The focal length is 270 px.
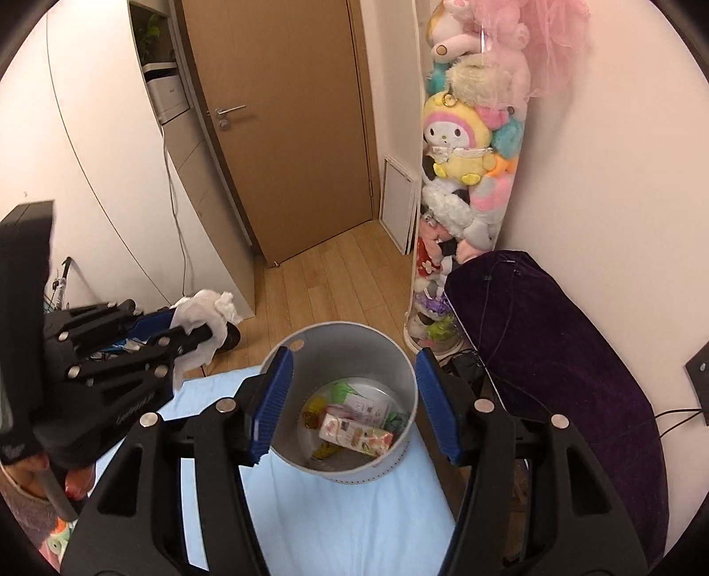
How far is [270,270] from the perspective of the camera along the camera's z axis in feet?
5.395

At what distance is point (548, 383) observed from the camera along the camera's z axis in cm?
40.5

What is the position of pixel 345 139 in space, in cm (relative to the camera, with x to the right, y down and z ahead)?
(-4.7, -80.8, 137.1)

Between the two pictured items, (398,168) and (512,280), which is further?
(398,168)

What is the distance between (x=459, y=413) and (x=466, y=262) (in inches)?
25.46

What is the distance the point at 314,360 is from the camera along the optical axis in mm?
471

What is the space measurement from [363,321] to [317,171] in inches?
33.49

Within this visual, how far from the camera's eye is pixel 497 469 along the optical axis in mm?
55

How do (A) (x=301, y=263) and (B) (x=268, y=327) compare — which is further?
(A) (x=301, y=263)

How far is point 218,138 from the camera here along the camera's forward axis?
100.9cm

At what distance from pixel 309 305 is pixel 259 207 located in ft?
1.947

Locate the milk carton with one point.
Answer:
(356, 434)

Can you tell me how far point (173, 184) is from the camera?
795 mm

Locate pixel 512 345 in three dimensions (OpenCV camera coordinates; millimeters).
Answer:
(330, 127, 491)

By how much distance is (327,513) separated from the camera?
41.6 cm

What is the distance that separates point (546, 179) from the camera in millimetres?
505

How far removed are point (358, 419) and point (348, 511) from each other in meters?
0.215

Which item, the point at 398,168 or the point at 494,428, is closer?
the point at 494,428
